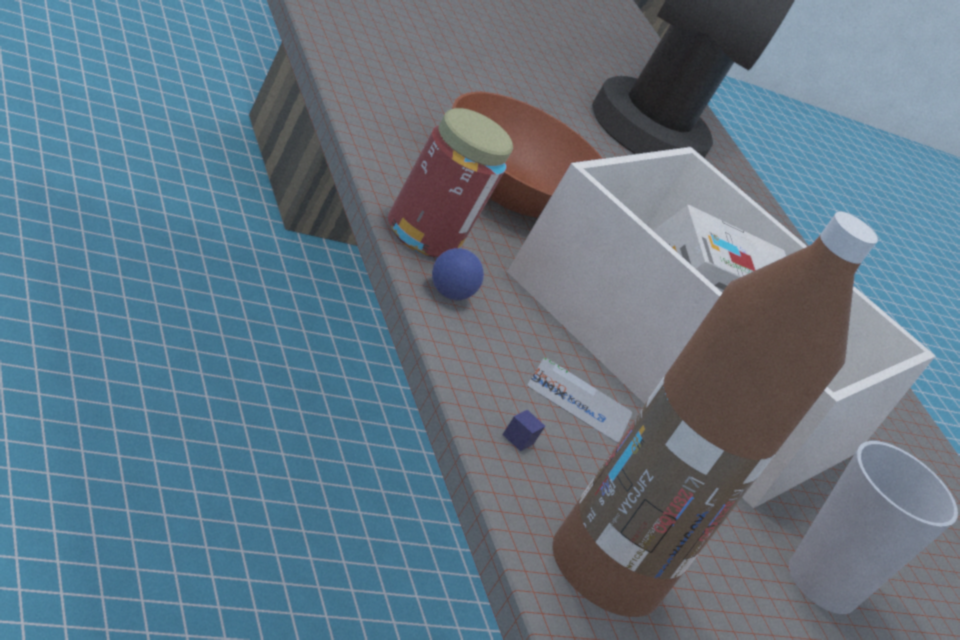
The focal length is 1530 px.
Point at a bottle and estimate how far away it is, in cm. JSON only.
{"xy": [713, 423], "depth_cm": 95.8}
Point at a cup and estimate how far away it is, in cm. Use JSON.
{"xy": [870, 527], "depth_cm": 111.5}
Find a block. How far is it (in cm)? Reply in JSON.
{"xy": [523, 430], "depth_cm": 113.5}
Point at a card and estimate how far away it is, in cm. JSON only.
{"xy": [580, 399], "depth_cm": 123.6}
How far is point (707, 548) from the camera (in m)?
1.16
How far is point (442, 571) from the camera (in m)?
2.08
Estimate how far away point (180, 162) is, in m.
2.59
